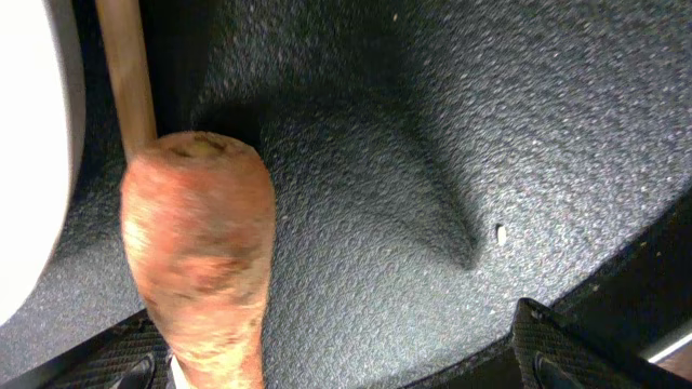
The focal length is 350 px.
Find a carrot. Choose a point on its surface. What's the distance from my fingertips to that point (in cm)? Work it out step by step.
Where the fingertips would meet: at (344, 319), depth ≈ 9.5 cm
Carrot: at (198, 217), depth ≈ 6.7 cm
Forward = object depth − fingertip depth = 6.7 − 9.5 = -2.8 cm
Right of the fingertips ≈ -2.7 cm
Down from the fingertips ≈ -2.9 cm
Straight-line distance = √(forward² + right² + down²) = √((-2.8)² + (-2.7)² + (-2.9)²) = 4.9 cm
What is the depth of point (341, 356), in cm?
12.6
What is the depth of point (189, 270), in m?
0.07
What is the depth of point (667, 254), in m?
0.11
